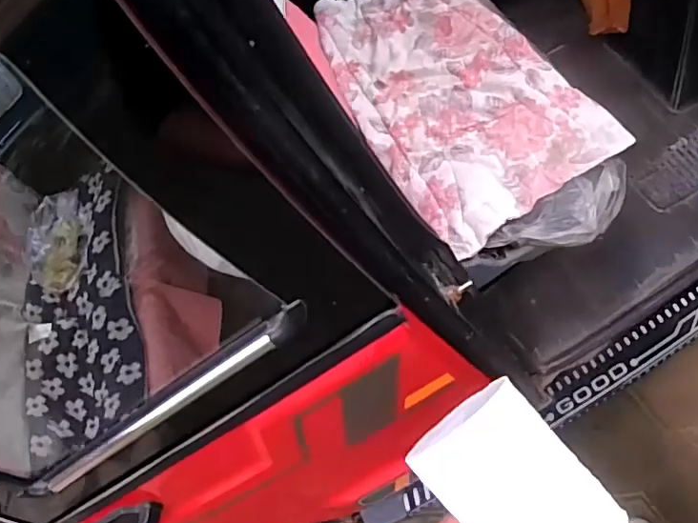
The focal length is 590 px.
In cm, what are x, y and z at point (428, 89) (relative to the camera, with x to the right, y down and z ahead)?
(13.5, -30.8, 102.5)

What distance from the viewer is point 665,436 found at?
43.85 inches

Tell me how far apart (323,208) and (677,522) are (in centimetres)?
107.8

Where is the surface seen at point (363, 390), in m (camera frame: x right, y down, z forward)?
(0.011, 0.140, 0.644)

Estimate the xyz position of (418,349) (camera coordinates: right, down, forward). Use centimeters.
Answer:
(7.2, 9.3, 62.5)

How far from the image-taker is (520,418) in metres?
0.355

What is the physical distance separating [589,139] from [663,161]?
0.390m

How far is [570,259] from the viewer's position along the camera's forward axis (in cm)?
107.9

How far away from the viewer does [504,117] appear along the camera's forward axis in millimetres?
906

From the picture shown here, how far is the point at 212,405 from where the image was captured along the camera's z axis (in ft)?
2.001

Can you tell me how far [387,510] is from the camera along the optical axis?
1.023m

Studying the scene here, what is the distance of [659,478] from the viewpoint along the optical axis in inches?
43.06

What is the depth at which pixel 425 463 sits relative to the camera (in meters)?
0.355

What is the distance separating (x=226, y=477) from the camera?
68.1 centimetres
